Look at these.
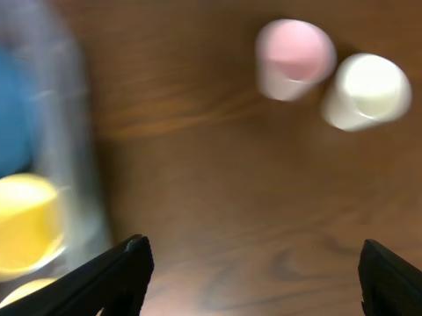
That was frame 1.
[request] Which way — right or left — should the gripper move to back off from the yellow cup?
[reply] right
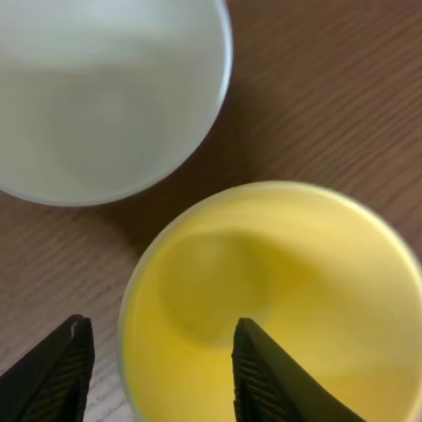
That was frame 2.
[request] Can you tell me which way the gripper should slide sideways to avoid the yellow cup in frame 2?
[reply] left
